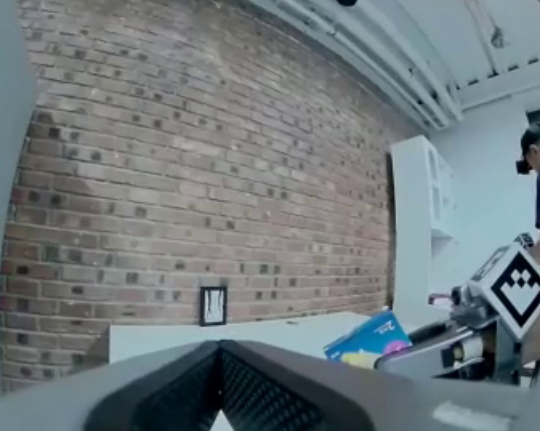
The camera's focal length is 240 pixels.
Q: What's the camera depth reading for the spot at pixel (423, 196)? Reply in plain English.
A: The camera depth at the spot at pixel (423, 196) is 1.59 m.
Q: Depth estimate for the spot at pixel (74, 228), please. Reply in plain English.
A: The camera depth at the spot at pixel (74, 228) is 0.61 m.
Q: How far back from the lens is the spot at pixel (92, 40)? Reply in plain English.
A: Along the camera's viewing axis, the spot at pixel (92, 40) is 0.67 m out.
